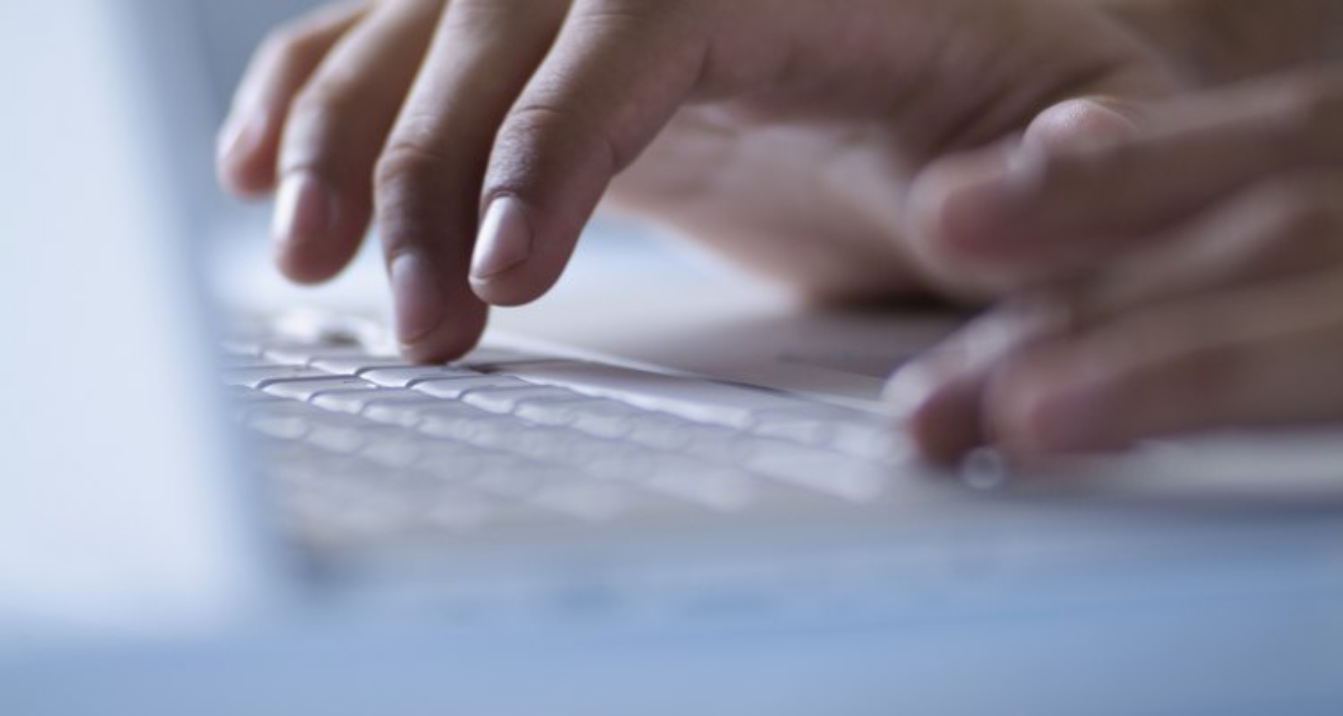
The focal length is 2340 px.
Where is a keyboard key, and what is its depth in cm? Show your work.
Location: (659, 391)
Opposite edges: (509, 369), (795, 405)
Span in pixels = √((795 - 509)² + (405 - 369)²) = 288 px
Physical span ≈ 4.5 cm
Depth = focal length · physical span / span in pixels = 2340 · 4.5 / 288 = 36.6 cm
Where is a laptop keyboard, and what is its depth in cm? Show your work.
Location: (530, 439)
Opposite edges: (235, 417), (901, 460)
Span in pixels = √((901 - 235)² + (460 - 417)²) = 667 px
Physical span ≈ 9.2 cm
Depth = focal length · physical span / span in pixels = 2340 · 9.2 / 667 = 32.3 cm
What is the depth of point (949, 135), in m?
0.532
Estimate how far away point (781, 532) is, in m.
0.275
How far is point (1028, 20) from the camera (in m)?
0.522
